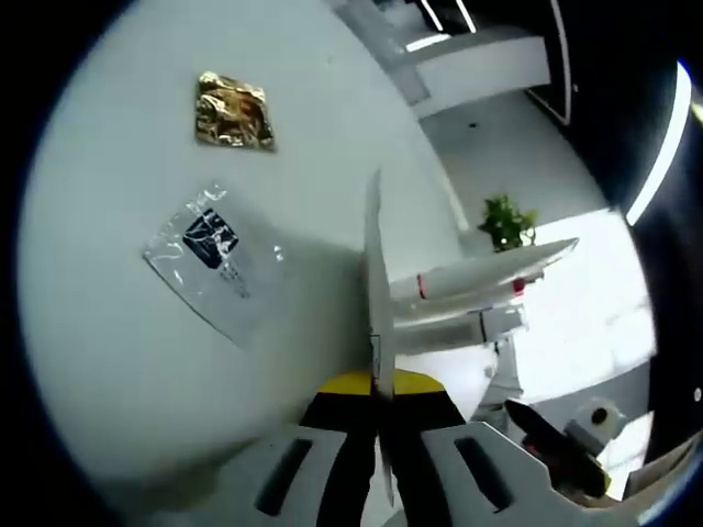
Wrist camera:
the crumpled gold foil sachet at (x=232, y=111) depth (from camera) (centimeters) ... 10
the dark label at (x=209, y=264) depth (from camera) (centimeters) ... 8
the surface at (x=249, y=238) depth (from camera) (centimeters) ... 11
